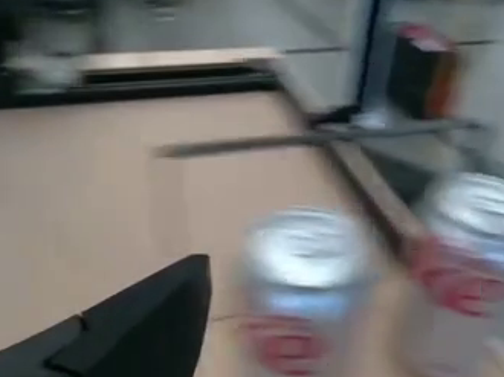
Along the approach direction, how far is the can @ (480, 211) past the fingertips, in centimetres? 14.0
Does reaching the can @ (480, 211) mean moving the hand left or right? right
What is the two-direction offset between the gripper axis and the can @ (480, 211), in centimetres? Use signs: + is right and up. 7.2, -4.2
